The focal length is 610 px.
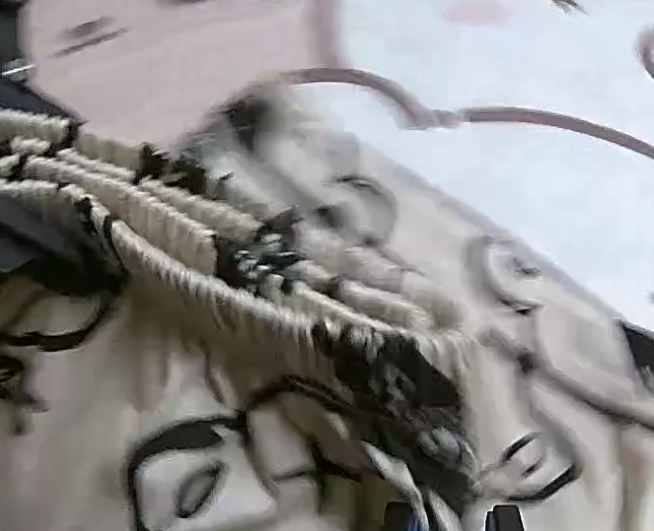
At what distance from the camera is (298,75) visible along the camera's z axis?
0.345 meters

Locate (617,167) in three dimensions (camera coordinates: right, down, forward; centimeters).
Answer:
(16.3, -6.1, 31.9)

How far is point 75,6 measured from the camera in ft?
1.236

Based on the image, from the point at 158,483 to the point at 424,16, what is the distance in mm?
342

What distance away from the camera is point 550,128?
0.334 metres

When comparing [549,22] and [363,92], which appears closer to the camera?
[363,92]

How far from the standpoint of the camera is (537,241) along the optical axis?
0.287 metres

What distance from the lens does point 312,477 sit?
0.149 metres

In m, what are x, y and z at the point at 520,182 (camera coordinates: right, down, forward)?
(0.100, -0.046, 0.308)

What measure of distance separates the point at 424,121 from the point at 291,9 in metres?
0.132

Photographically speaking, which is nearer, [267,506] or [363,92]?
[267,506]

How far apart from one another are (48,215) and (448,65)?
277 millimetres

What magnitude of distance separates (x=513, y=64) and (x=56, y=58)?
290 mm

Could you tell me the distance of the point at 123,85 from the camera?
13.21 inches

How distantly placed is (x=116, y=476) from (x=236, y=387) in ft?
0.155

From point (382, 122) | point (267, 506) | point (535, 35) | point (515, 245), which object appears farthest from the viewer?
point (535, 35)

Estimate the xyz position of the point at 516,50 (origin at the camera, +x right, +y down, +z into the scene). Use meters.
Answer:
(0.118, -0.146, 0.373)

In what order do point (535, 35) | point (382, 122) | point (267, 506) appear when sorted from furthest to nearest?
1. point (535, 35)
2. point (382, 122)
3. point (267, 506)

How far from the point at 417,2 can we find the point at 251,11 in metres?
0.113

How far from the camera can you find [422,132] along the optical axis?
32.5 centimetres

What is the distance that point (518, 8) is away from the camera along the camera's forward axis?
0.402 metres

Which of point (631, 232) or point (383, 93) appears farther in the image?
point (383, 93)

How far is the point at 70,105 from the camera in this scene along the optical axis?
0.325 m
